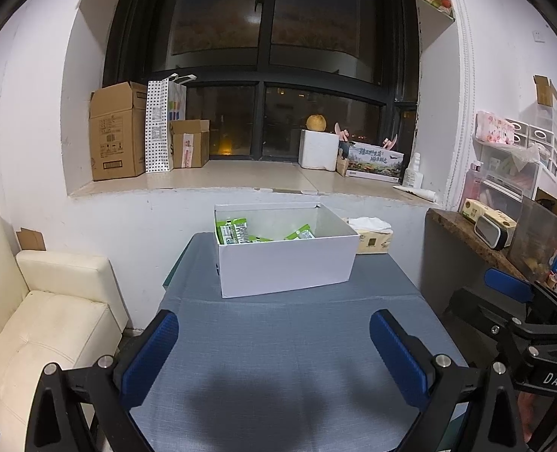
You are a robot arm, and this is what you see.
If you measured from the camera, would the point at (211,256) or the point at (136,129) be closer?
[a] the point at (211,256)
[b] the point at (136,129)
a
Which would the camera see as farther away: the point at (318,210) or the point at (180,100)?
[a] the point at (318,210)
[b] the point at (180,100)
b
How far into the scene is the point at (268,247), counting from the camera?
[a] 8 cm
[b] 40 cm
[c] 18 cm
b
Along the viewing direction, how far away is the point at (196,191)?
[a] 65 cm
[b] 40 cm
a
